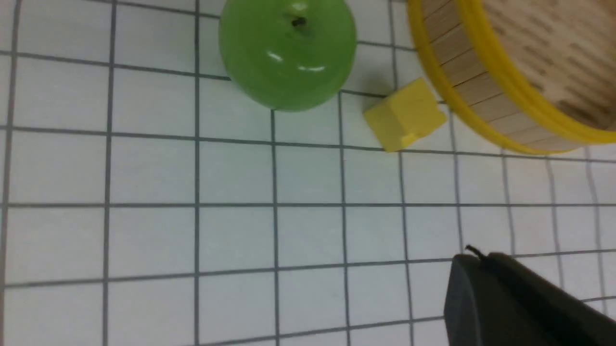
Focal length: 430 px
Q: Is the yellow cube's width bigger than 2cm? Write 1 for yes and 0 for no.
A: 1
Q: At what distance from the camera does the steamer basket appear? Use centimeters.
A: Approximately 34.1cm.
